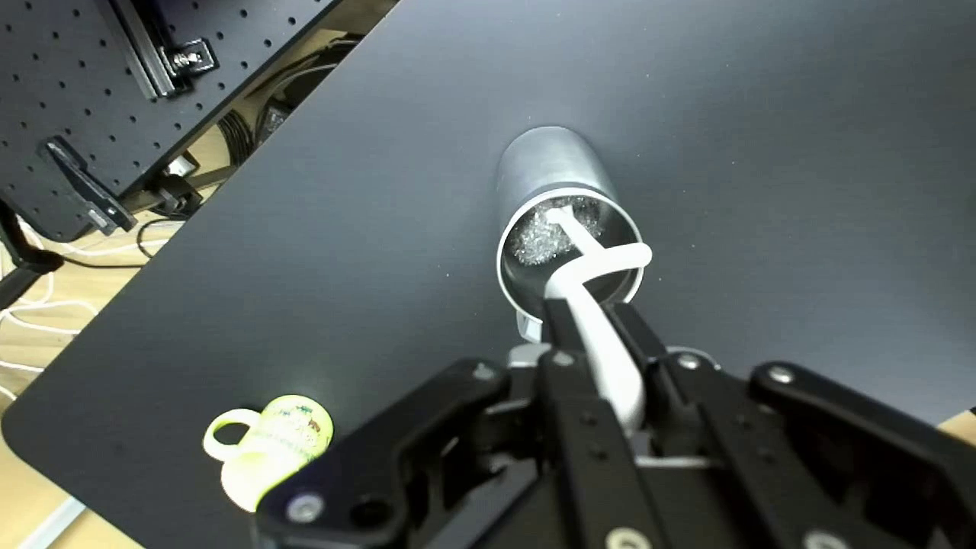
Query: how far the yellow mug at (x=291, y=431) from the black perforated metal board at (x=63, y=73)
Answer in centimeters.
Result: 40.2
